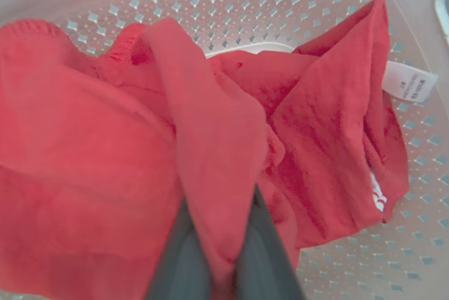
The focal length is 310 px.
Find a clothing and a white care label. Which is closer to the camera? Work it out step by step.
Clothing: at (57, 224), depth ~ 13.1 cm
White care label: at (410, 82), depth ~ 18.9 cm
Depths: 13.1 < 18.9
Closer to the camera: clothing
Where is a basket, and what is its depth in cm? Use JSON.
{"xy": [421, 286], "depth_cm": 16.7}
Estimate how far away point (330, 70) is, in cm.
15.1
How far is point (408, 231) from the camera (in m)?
0.203
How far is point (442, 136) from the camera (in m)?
0.183
